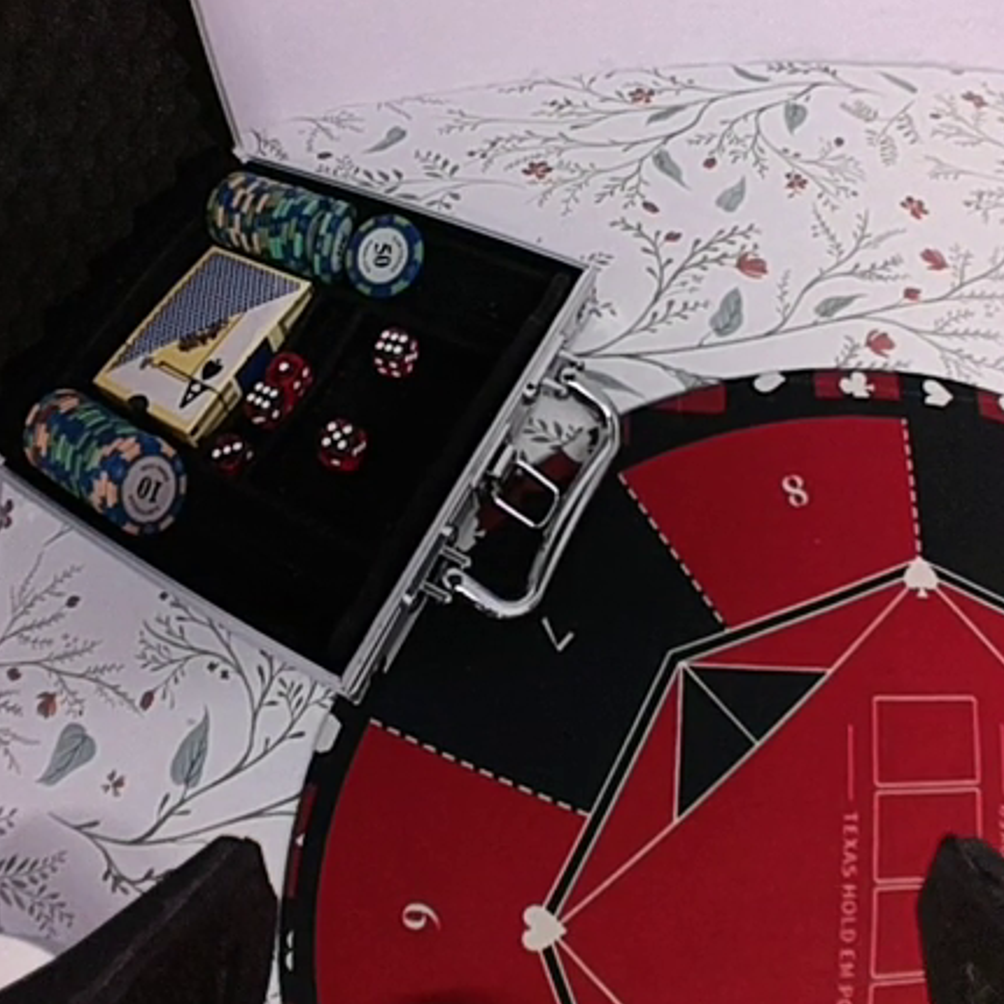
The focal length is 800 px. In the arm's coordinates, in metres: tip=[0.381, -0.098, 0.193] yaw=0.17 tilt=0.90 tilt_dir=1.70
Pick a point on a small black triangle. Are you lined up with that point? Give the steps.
Small black triangle: at (758, 697)
Spot straight below the gripper: (576, 865)
Offset right in the image ≈ 0.067 m
Offset up in the image ≈ 0.061 m
Image right, in the arm's axes = (cos(yaw), sin(yaw)) = (cos(0.17), sin(0.17)) = (0.986, 0.169)
Image up, in the arm's axes = (-sin(yaw), cos(yaw)) = (-0.169, 0.986)
Move = offset right × image right + offset up × image up = 0.067 × (0.986, 0.169) + 0.061 × (-0.169, 0.986) = (0.056, 0.071) m
Target = tip + move = (0.381, -0.098) + (0.056, 0.071) = (0.437, -0.027) m
Length of the move = √(0.056² + 0.071²) = 0.090 m
Lined up (within 0.02 m)? 0.090 ≥ 0.02, so no
